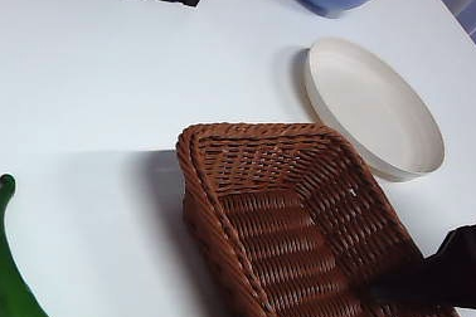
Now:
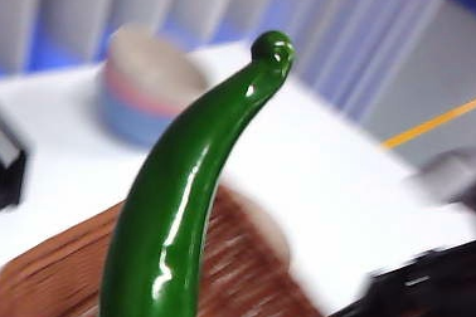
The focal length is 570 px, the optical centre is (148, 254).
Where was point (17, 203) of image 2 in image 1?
[193, 4]
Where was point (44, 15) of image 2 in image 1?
out of view
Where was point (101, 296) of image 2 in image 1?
moved
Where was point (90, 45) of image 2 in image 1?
out of view
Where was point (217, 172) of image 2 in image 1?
moved
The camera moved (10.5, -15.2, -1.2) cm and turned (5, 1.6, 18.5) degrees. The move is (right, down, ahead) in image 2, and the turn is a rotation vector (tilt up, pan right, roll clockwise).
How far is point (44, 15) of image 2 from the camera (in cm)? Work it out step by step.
Match in image 1: out of view, so can't triangulate
Depth by eye ≈ 86.6 cm
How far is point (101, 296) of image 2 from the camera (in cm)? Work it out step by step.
Match in image 1: it moved, so can't triangulate
Depth by eye ≈ 12.4 cm
